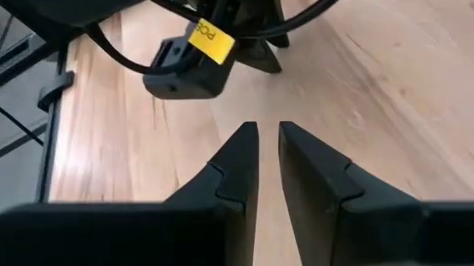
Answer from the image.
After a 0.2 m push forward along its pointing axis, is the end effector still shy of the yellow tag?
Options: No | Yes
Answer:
No
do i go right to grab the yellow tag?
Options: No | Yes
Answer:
No
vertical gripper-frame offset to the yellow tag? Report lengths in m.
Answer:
up: 0.019 m
